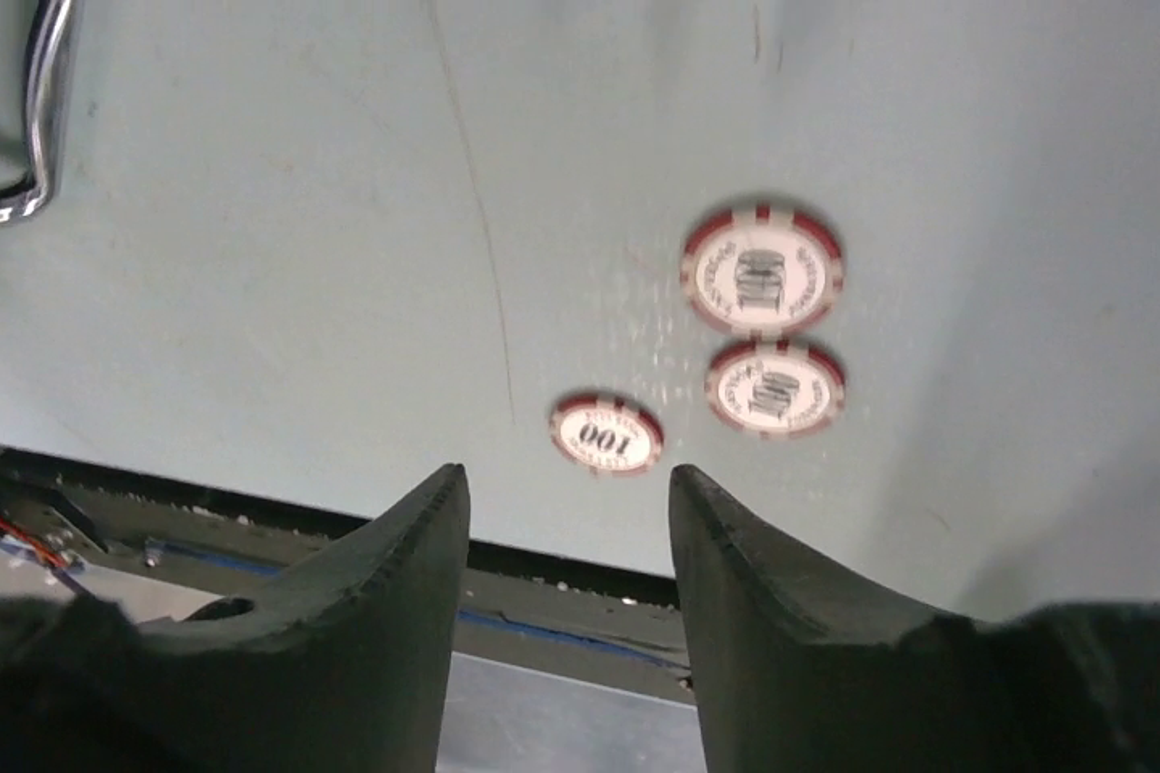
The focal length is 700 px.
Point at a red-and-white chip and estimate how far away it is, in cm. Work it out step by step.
Position in the image: (761, 253)
Edges: (685, 253), (841, 289)
Apparent size = sqrt((841 - 685)^2 + (289 - 253)^2) = 160 px
Physical size ≈ 3.9 cm
Distance from the camera = focal length * physical size / apparent size = 700 * 3.9 / 160 = 17.1 cm
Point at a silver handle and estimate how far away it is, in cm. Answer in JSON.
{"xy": [7, 205], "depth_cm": 20.8}
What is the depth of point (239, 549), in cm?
40.7
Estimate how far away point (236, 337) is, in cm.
25.2
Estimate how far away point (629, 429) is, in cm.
23.2
